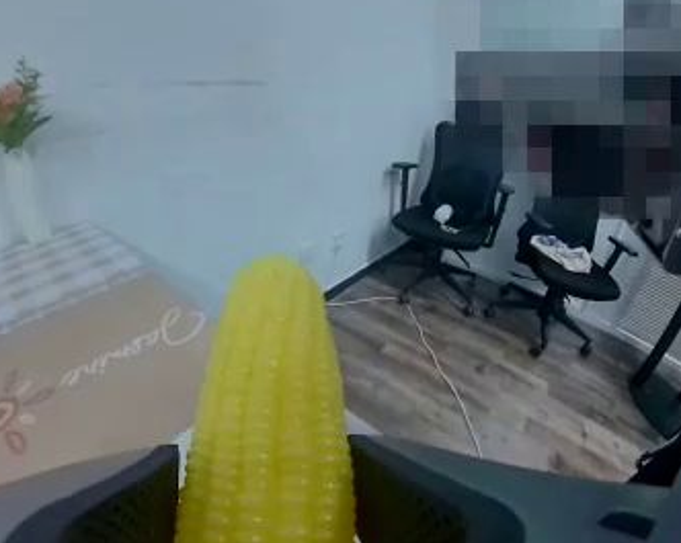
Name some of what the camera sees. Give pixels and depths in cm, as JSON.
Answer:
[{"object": "yellow cob", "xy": [261, 476], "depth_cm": 8.0}]

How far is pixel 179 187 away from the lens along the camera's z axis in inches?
31.37

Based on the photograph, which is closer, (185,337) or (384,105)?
(185,337)

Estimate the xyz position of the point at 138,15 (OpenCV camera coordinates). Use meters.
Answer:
(-0.432, -0.637, 0.523)

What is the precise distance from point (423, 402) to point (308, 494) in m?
1.39

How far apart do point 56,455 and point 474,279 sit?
2.45m

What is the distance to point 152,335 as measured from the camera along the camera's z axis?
0.30 m

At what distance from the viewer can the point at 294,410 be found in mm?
94

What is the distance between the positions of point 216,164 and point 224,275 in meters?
0.40

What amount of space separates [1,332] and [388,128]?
1.86 metres

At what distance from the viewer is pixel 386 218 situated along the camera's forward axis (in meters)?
2.10

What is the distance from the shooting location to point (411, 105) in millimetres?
1881

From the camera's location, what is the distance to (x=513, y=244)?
2167 millimetres

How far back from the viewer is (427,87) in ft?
6.56

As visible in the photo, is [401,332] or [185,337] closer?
[185,337]

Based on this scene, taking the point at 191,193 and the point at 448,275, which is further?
the point at 448,275

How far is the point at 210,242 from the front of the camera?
961 mm

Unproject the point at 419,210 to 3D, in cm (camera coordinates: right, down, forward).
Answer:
(51.7, -39.7, 206.1)
